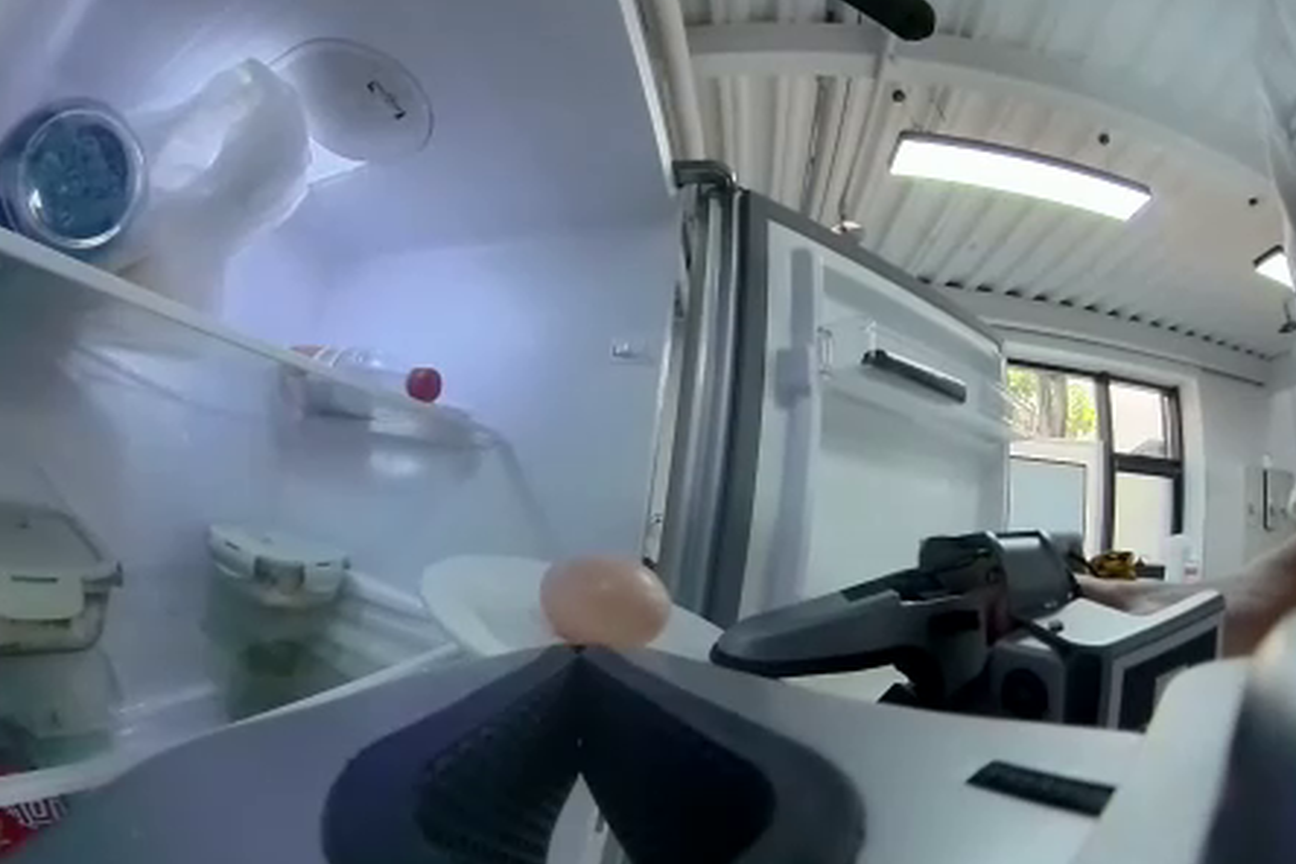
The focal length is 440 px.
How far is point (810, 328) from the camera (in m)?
0.348
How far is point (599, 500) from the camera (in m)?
0.364
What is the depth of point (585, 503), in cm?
36.7
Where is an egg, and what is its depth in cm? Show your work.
Location: (596, 599)
Edges: (541, 602), (669, 602)
Apparent size = 669 - 541 = 128 px
Physical size: about 5.4 cm
Depth = focal length * physical size / apparent size = 440 * 5.4 / 128 = 18.6 cm
